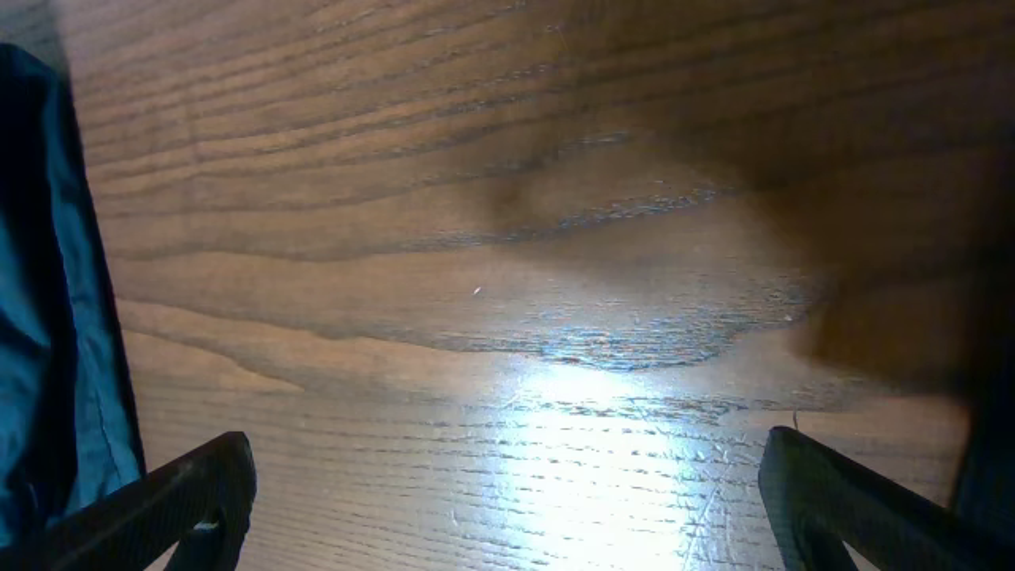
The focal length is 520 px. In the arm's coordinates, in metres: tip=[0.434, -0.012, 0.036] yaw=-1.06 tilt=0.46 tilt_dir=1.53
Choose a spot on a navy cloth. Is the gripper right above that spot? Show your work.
Navy cloth: at (72, 457)
Going straight down, the gripper lands at: (572, 384)
Error right in the image ≈ -0.252 m
Error up in the image ≈ -0.082 m
Image right, in the arm's axes = (cos(yaw), sin(yaw)) = (cos(-1.06), sin(-1.06)) = (0.489, -0.872)
Image up, in the arm's axes = (-sin(yaw), cos(yaw)) = (0.872, 0.489)
Move = error right × image right + error up × image up = -0.252 × (0.489, -0.872) + (-0.082) × (0.872, 0.489) = (-0.195, 0.180) m
Target = tip + move = (0.434, -0.012) + (-0.195, 0.180) = (0.239, 0.168) m
Length of the move = √((-0.195)² + 0.180²) = 0.265 m
Lined up (within 0.02 m)? 0.265 ≥ 0.02, so no
